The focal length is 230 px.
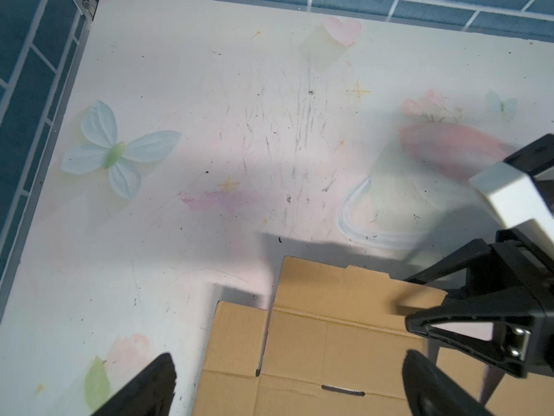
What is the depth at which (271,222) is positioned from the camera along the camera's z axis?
0.804ft

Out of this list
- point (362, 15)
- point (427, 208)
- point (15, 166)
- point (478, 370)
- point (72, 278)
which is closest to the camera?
point (478, 370)

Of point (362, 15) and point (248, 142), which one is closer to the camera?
point (248, 142)

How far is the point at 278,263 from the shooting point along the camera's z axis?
0.759 ft

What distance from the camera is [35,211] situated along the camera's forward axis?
24.3 cm

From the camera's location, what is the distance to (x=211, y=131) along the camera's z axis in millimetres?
278

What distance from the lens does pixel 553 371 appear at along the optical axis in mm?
137

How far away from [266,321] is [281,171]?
147mm

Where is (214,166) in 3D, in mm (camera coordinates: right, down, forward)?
(-69, -41, 264)

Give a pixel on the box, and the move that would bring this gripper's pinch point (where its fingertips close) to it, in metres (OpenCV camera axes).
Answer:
[323, 342], offset (0.039, 0.057, 0.114)

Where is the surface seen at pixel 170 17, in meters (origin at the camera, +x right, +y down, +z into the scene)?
(-0.137, -0.231, 0.331)

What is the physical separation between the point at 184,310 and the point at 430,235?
264mm

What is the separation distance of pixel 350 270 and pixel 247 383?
12.6 cm

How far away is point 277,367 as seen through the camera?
0.195 meters

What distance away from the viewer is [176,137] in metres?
0.274

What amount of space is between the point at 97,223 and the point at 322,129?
0.258 meters

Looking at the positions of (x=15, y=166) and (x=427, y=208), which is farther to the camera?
(x=15, y=166)

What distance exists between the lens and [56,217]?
0.241 meters
